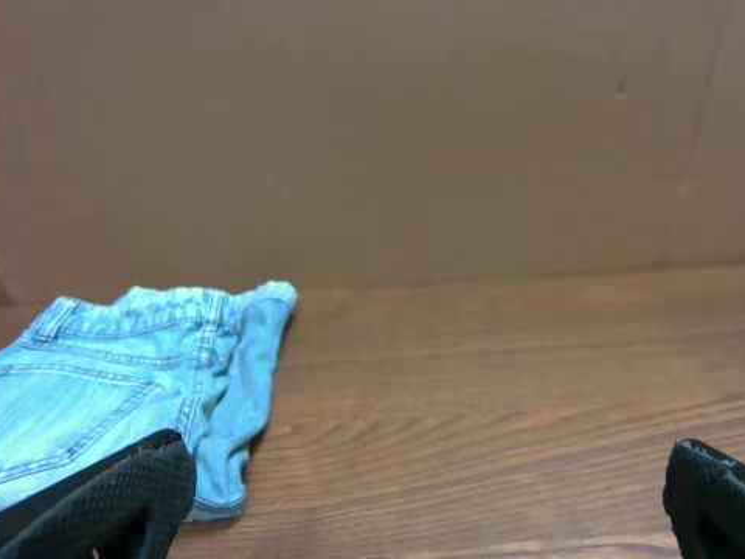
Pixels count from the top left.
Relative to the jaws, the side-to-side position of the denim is 256mm left.
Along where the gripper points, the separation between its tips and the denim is 284mm.
